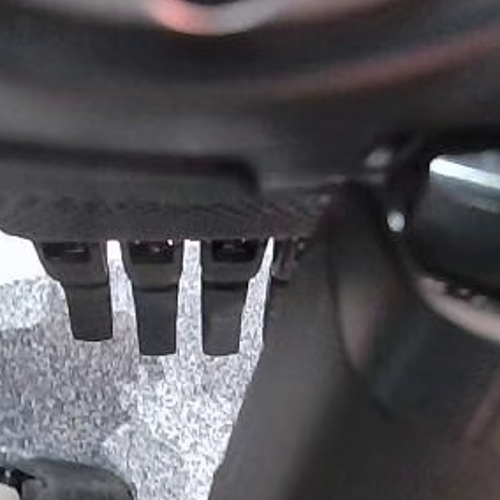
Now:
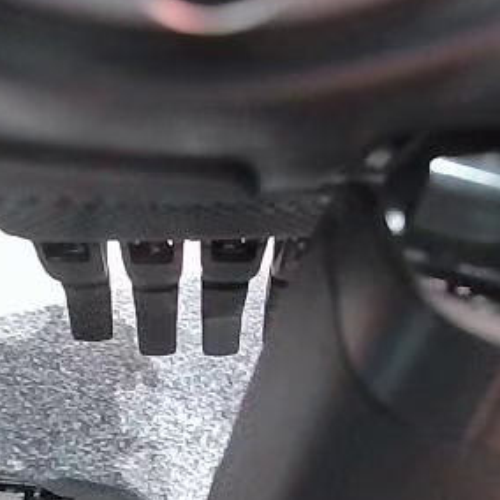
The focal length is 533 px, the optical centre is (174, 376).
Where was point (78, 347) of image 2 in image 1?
[49, 321]
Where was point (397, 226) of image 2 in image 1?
moved
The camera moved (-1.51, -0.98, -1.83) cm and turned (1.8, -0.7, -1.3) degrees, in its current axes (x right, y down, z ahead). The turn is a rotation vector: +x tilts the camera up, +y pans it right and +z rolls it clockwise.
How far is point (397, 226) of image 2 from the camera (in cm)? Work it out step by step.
Match in image 1: it moved, so can't triangulate
Depth ~ 7.2 cm
